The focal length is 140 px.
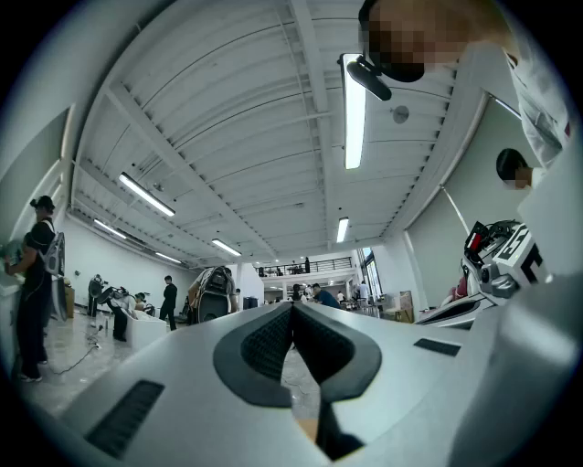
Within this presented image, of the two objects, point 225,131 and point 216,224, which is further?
point 216,224

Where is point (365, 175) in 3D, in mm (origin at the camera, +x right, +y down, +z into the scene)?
(1268, -997, 2090)

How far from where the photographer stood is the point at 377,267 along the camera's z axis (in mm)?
4764

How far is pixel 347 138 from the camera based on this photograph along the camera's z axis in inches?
47.05

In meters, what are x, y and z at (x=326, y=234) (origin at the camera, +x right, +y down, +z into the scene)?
(1.038, 0.027, 4.007)

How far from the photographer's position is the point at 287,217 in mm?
3115

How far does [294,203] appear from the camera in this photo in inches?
106.24

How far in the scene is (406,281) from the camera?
10.425ft

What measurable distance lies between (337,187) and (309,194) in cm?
52.5

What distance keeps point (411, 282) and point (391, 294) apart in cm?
114.1

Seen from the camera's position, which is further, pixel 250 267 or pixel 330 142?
pixel 250 267

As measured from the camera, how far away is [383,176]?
2.111 metres

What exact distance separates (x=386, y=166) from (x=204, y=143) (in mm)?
2760

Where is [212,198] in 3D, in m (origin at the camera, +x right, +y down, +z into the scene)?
(-1.403, -0.620, 2.219)

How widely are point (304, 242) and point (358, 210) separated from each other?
79.69 inches

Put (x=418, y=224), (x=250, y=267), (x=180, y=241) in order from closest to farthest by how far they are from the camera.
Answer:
(x=418, y=224) < (x=180, y=241) < (x=250, y=267)

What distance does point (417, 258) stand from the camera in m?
2.861

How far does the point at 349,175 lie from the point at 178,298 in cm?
693.7

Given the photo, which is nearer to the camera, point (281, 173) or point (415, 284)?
point (281, 173)

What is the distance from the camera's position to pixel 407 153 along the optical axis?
1.630 metres

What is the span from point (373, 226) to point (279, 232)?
8.921 feet

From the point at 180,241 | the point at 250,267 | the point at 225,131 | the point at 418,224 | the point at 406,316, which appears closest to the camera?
the point at 225,131

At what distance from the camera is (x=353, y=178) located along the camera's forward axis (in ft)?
7.091
